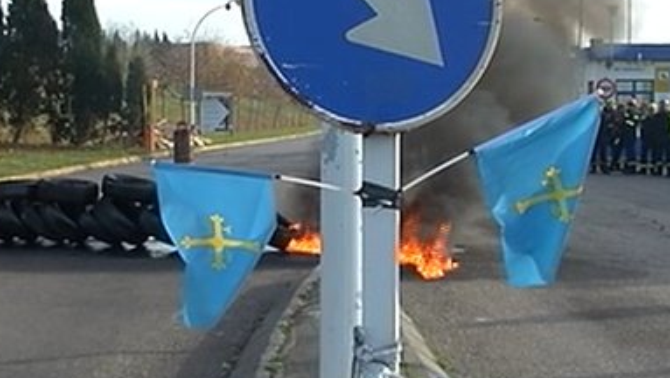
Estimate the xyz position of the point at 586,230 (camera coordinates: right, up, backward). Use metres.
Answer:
(3.08, -0.50, -14.99)

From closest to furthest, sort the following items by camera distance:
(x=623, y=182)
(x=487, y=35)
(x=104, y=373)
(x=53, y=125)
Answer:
(x=487, y=35) < (x=104, y=373) < (x=623, y=182) < (x=53, y=125)

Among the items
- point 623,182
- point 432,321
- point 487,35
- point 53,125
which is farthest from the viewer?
point 53,125

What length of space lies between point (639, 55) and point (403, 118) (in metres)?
38.1

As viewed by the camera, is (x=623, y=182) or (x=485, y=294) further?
(x=623, y=182)

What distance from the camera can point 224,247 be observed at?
3.09 m

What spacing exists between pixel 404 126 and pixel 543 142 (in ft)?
1.23

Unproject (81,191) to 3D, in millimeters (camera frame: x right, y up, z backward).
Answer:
(-2506, -26, -12210)

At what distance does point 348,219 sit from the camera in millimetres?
3915

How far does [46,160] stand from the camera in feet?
101

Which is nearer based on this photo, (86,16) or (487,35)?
(487,35)

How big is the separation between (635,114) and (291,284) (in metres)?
20.1

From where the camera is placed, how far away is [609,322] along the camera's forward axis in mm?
8517

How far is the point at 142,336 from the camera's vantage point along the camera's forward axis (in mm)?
7895

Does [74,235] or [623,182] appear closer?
[74,235]

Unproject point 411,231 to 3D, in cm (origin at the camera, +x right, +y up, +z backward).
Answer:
(72, -40, -1153)

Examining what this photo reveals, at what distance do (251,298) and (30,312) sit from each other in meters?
1.65

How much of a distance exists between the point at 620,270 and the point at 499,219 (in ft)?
28.4

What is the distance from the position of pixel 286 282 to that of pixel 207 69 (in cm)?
6102

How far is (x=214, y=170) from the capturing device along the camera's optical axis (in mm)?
3125

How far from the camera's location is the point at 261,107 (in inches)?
2861

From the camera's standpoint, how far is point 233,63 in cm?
7161

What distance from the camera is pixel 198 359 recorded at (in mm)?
7193
